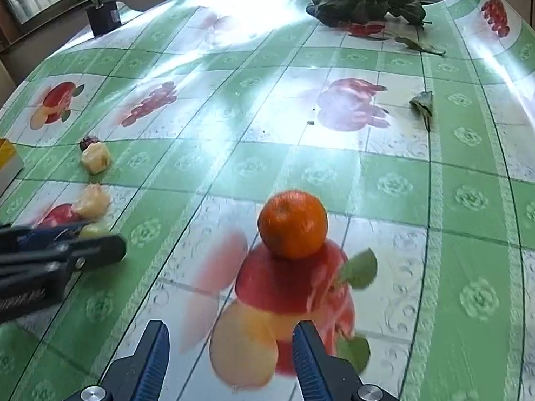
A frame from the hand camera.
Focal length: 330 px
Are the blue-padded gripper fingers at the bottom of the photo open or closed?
Open
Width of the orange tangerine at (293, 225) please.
3.5 centimetres
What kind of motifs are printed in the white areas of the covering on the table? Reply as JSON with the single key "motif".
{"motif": "fruit"}
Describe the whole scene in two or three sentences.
A table is covered with a shiny green and white cloth printed with fruit and flowers, and a single orange citrus fruit sits near the middle. Two gripper fingers with blue pads reach in from the bottom edge, and another dark mechanical arm comes in from the left near some small pale lumps. Dark leaves lie at the far end of the table, where bright light reflects off the surface.
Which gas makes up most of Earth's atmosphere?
Nitrogen
